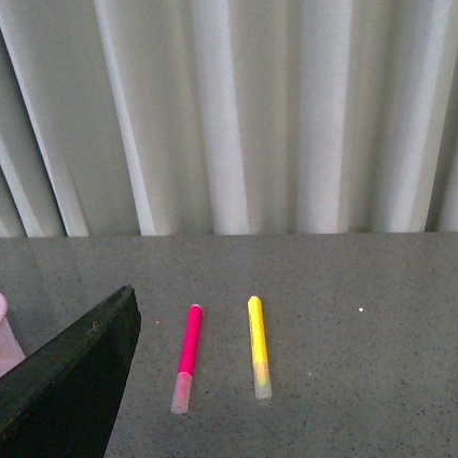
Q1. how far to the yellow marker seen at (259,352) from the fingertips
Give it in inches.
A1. Looks like 14.7 inches.

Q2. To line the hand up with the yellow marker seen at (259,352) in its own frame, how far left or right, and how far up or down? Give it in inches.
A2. Go 0.9 inches to the left and 11.4 inches down.

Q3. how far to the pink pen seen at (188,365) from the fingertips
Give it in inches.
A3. Looks like 14.7 inches.

